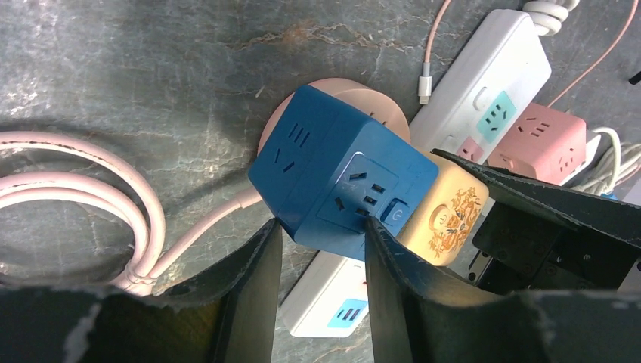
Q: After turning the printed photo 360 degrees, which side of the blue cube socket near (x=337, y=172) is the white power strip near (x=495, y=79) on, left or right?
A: Right
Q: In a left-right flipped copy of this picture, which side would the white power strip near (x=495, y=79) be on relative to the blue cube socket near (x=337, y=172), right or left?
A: Left
